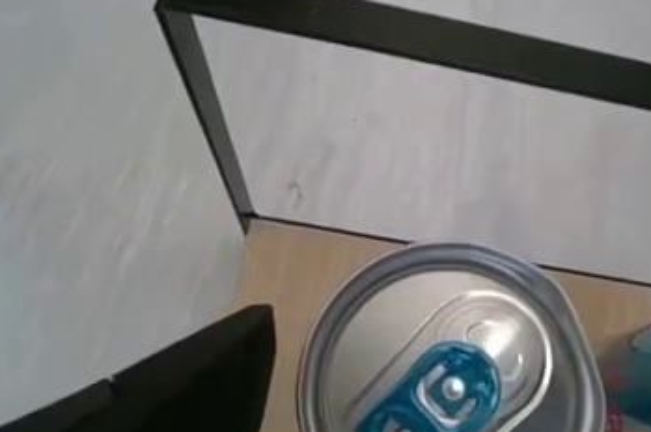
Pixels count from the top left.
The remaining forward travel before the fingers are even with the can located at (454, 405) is 0.4 in.
